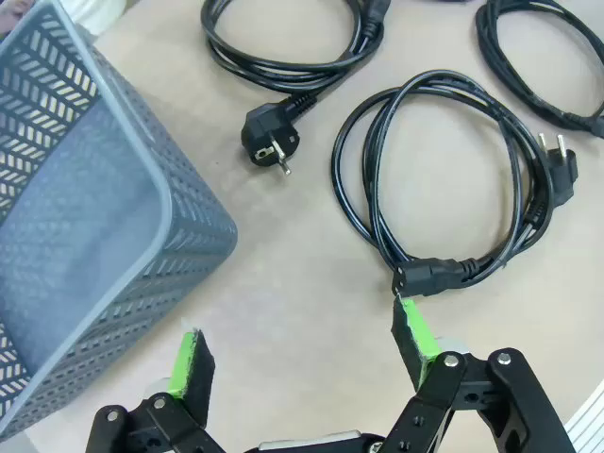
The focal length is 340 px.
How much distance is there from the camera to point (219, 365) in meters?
0.244

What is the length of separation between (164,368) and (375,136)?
0.802ft

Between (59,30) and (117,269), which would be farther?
(117,269)

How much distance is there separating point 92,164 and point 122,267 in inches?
3.92

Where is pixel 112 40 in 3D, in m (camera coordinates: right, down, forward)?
(-0.200, -0.200, 0.279)

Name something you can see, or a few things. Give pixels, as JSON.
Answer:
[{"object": "cable", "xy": [444, 179]}]

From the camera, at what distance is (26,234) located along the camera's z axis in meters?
0.269

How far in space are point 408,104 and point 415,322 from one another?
186 millimetres

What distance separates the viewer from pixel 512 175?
21.9cm

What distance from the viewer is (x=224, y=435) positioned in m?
0.239

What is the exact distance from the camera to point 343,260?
9.50 inches

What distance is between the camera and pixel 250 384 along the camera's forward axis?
0.240 metres

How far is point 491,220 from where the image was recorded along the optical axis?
233mm

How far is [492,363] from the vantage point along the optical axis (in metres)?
0.089

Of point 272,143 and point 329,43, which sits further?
point 329,43

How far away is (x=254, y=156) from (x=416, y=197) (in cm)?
12.0

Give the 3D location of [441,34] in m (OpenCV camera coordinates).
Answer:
(0.120, -0.171, 0.247)

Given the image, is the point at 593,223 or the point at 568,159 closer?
the point at 568,159
